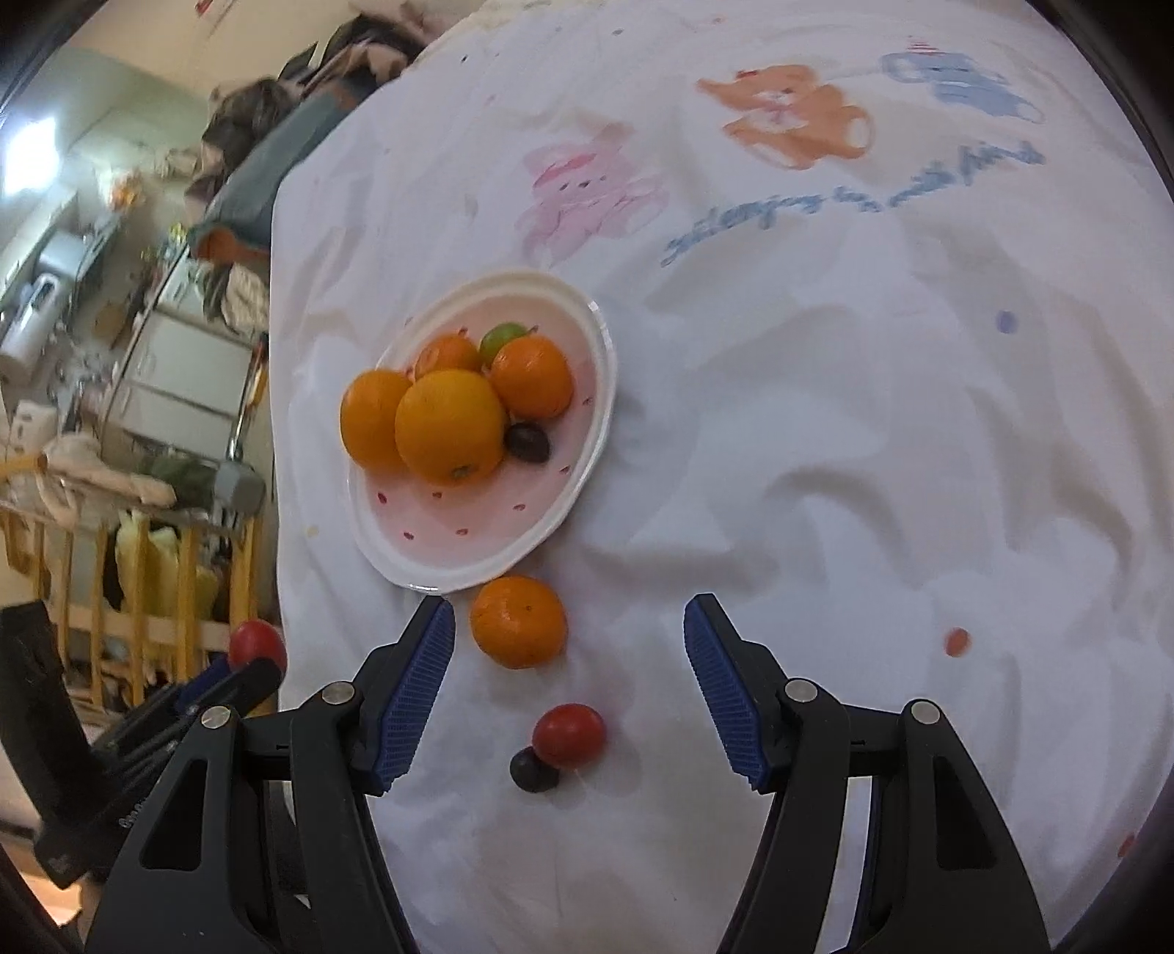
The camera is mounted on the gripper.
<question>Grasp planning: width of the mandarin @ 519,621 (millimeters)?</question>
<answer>43 millimeters.</answer>
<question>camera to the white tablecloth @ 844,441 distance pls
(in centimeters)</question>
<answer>14.7 centimeters.</answer>
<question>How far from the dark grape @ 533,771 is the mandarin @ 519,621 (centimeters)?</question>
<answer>7.0 centimeters.</answer>
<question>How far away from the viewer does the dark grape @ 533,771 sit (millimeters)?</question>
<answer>172 millimeters.</answer>
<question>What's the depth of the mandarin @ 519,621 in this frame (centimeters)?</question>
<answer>18.5 centimeters.</answer>
